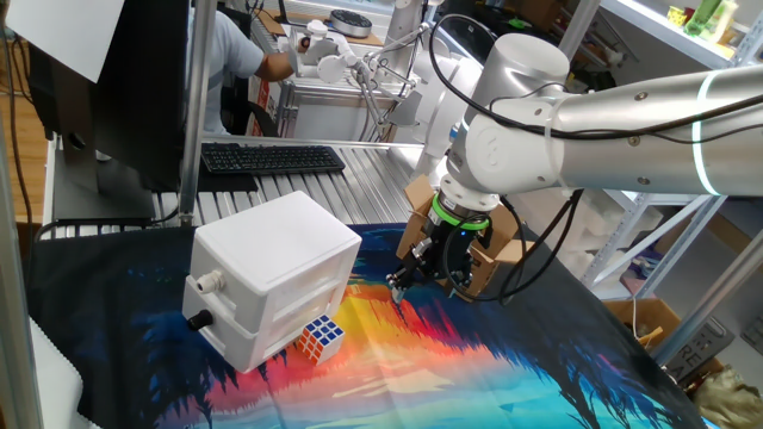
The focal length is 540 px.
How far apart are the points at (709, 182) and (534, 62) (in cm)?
26.9
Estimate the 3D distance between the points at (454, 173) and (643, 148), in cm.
33.1
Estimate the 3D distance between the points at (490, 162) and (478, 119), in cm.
4.7
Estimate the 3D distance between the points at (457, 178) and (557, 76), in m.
0.20
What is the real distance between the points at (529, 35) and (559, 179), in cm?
20.7
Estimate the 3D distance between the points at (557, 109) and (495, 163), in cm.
8.2
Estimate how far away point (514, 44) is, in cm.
64.0
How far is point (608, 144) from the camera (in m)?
0.46
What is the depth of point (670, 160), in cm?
42.5
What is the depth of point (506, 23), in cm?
65.4
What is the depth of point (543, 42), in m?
0.62
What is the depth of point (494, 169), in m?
0.56
